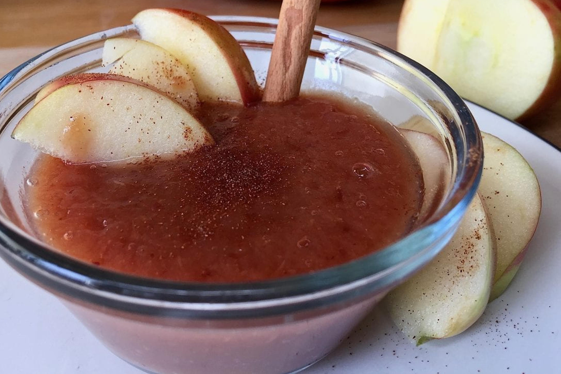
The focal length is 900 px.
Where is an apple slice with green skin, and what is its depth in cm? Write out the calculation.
Position in the image: (108, 121)
Endpoints: (21, 119), (205, 128)
Size in pixels = √((205 − 21)² + (128 − 119)²) = 184 px
Physical size ≈ 5.1 cm
Depth = focal length × physical size / size in pixels = 900 × 5.1 / 184 = 24.9 cm
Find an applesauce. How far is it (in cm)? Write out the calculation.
Position in the image: (239, 196)
Endpoints: (35, 224), (419, 172)
Size in pixels = √((419 − 35)² + (224 − 172)²) = 388 px
Physical size ≈ 10.2 cm
Depth = focal length × physical size / size in pixels = 900 × 10.2 / 388 = 23.7 cm
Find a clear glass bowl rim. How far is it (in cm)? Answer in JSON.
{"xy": [219, 294], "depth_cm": 19.0}
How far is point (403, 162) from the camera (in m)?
0.259
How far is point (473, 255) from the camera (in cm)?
24.1
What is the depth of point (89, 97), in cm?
24.7
